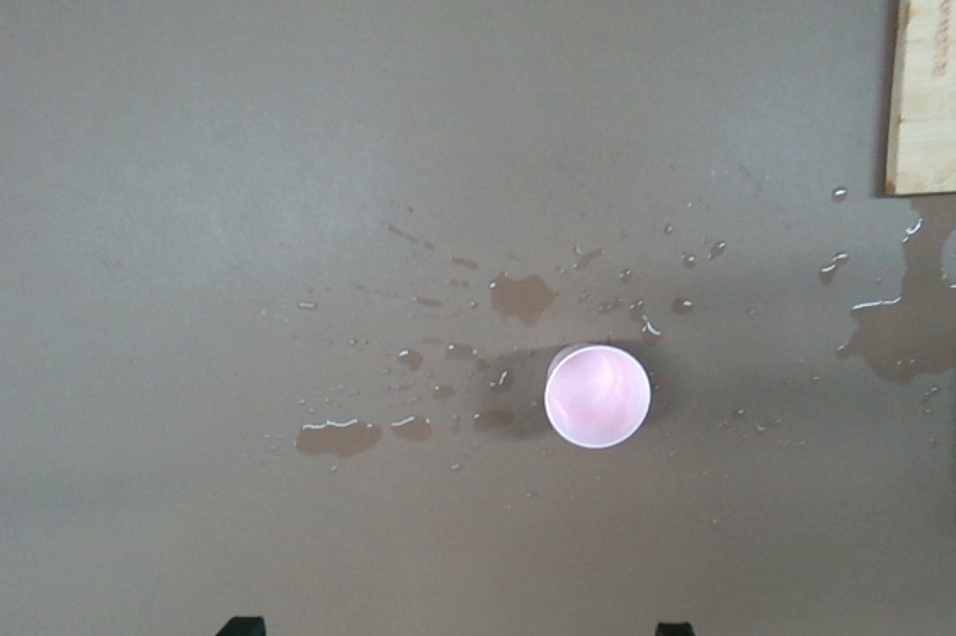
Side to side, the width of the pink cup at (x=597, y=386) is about 81 mm.
